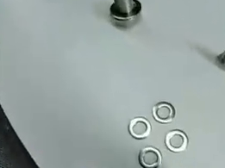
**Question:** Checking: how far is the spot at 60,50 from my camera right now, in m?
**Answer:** The spot at 60,50 sits about 0.208 m away.

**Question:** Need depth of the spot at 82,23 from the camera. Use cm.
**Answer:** Looks like 22.0 cm.

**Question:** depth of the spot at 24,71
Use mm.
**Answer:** It's about 208 mm away.

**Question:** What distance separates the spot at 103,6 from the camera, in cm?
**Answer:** I'd estimate 22.6 cm.

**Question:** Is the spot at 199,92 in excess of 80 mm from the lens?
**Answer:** yes

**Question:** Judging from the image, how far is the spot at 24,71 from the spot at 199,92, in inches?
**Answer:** Estimated: 7.8 in.

